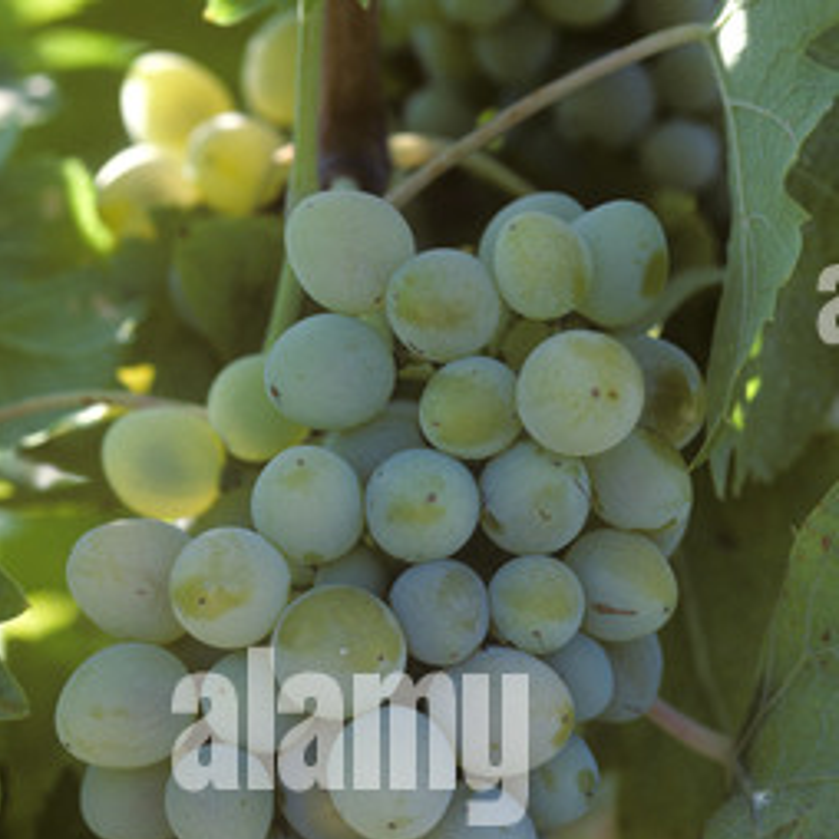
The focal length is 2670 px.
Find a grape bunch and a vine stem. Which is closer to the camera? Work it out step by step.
Grape bunch: at (374, 586), depth ≈ 41.1 cm
Vine stem: at (546, 104), depth ≈ 45.2 cm
Compare the depths: 41.1 < 45.2
Answer: grape bunch
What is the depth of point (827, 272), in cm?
45.8
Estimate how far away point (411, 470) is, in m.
0.402
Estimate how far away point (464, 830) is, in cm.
40.4
